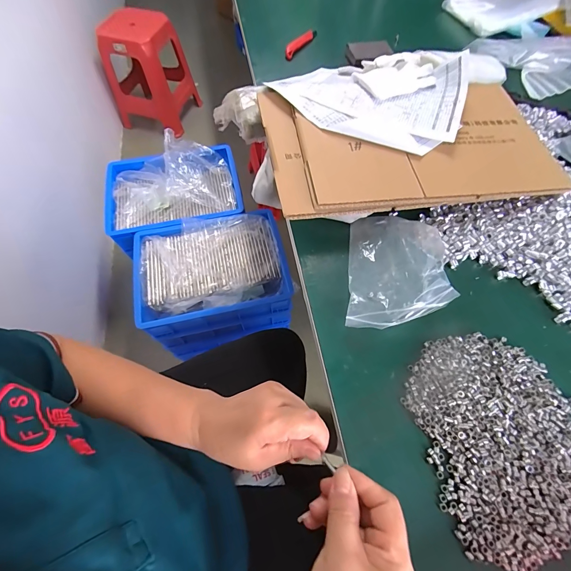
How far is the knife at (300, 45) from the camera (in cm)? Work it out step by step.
Edges: (285, 58), (315, 30)
Actual size across the view ≈ 9.4 cm
Size in pixels = sqrt((315 - 285)^2 + (58 - 30)^2) = 41 px
Focal length ≈ 300 px
Depth = focal length * actual size / size in pixels = 300 * 9.4 / 41 = 68.8 cm
